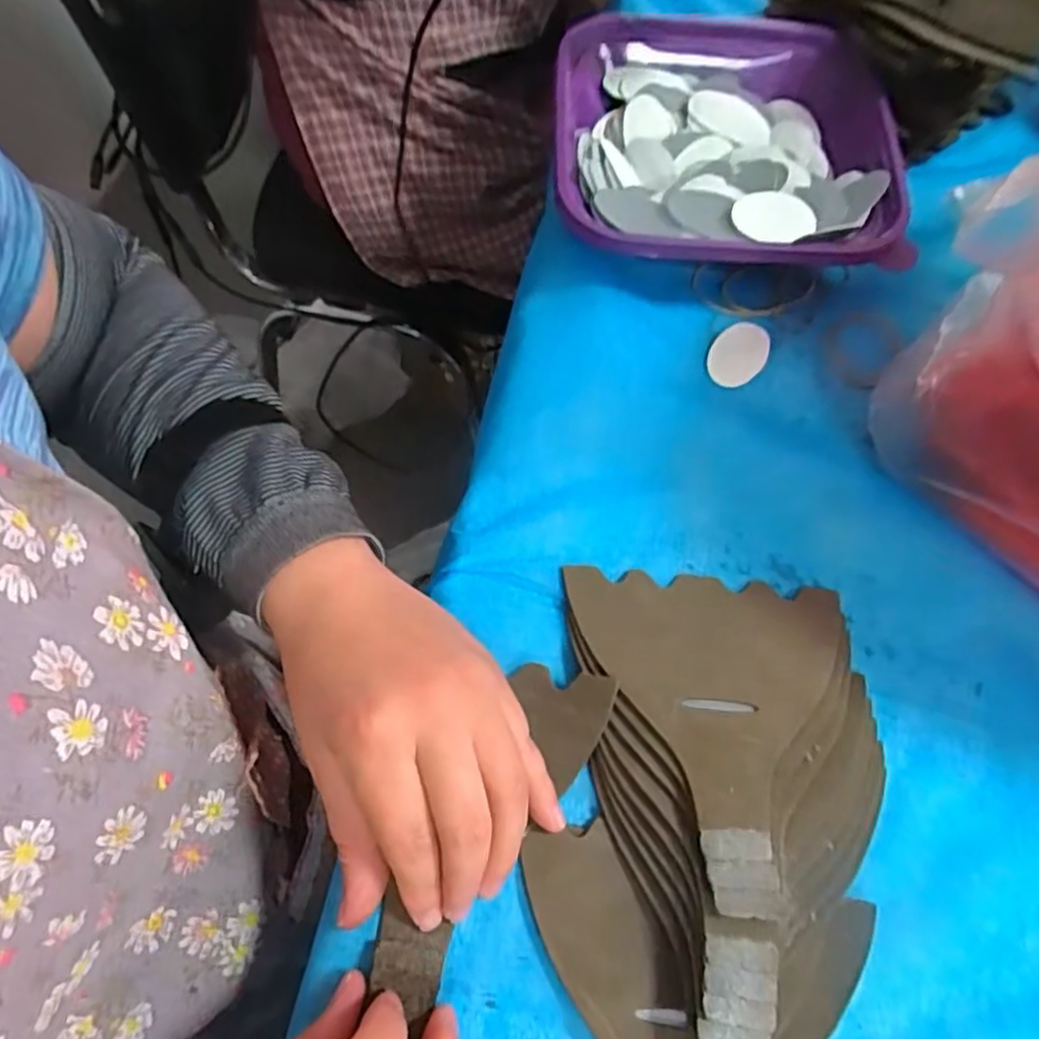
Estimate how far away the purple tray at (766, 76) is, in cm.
39.7
